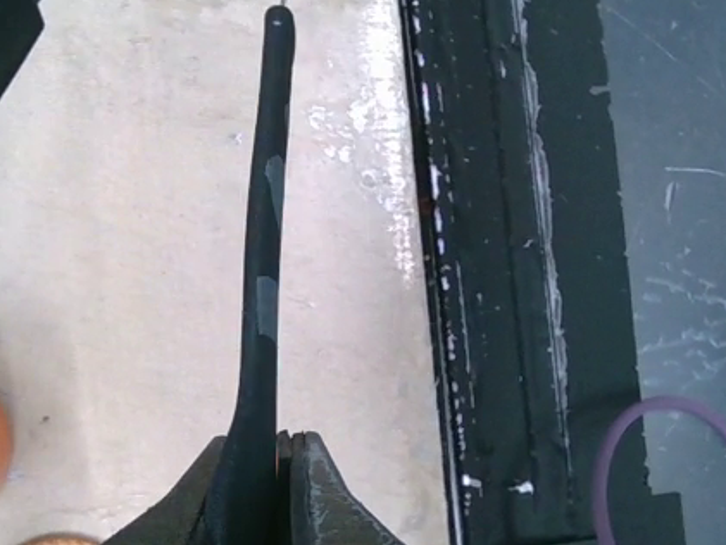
the spot at pixel 156,318 range from camera (cm):
38.2
the spot at pixel 97,100 camera distance (cm):
38.8
depth to the spot at pixel 297,21 (cm):
41.8
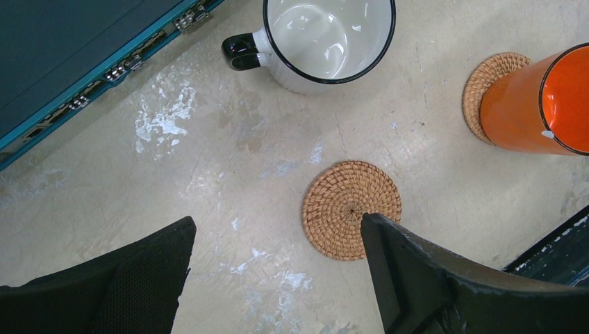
the spot at pixel 251,129 range from camera (cm):
29.0
the spot at pixel 527,33 camera distance (cm):
31.7
depth to the spot at pixel 16,142 (cm):
23.6
